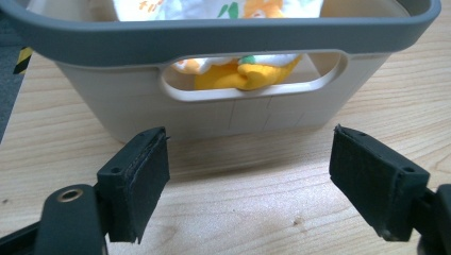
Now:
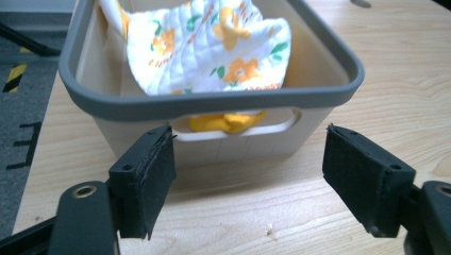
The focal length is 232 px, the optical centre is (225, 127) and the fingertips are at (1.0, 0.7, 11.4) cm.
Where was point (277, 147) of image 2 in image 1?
[306, 114]
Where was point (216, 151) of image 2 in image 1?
[228, 117]
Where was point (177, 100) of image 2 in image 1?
[164, 29]
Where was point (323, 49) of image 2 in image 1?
out of view
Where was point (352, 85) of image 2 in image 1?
[426, 16]
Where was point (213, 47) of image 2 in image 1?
out of view
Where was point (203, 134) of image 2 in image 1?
[210, 92]
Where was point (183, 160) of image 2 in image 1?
[184, 131]
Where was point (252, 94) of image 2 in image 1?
[277, 23]
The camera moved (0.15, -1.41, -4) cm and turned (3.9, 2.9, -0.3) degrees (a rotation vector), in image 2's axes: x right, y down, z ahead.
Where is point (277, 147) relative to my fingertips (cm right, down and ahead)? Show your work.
Match in image 1: (306, 114)
Lens distortion: small
With the camera's turn undone = (306, 114) rotated by (-3.9, -2.9, 0.3) degrees = (293, 130)
Disparity in y = 130 - 147 = -17 px
Pixels from centre = 130 - 127 = 3 px
Depth = (focal length · move down - pixels from centre · move ahead) / disparity = (232 · (-1.41) - 3 · (-4)) / (-17) = (-327.12 - (-12)) / (-17) = -315.12 / (-17) = 18.5 cm
Right of the camera = (x - centre x) · depth / focal length = (277 - 225) · 18.5 / 232 = 4.1 cm
Down from the camera = (y - centre y) · depth / focal length = (147 - 127) · 18.5 / 232 = 1.6 cm
From the fingertips = (right, down, depth) - fingertips = (4.1, 1.6, 18.5) - (1.0, 0.7, 11.4) = (3.1, 0.9, 7.1) cm
Between the fingers? no
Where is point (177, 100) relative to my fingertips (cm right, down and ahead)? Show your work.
Match in image 1: (164, 29)
Lens distortion: small
With the camera's turn undone = (164, 29) rotated by (-3.9, -2.9, 0.3) degrees = (154, 46)
Disparity in y = 46 - 100 = -54 px
Pixels from centre = 46 - 127 = -81 px
Depth = (focal length · move down - pixels from centre · move ahead) / disparity = (232 · (-1.41) - (-81) · (-4)) / (-54) = (-327.12 - 324) / (-54) = -651.12 / (-54) = 12.1 cm
Right of the camera = (x - centre x) · depth / focal length = (177 - 225) · 12.1 / 232 = -2.5 cm
Down from the camera = (y - centre y) · depth / focal length = (100 - 127) · 12.1 / 232 = -1.4 cm
From the fingertips = (right, down, depth) - fingertips = (-2.5, -1.4, 12.1) - (1.0, 0.7, 11.4) = (-3.5, -2.1, 0.7) cm
Between the fingers? no
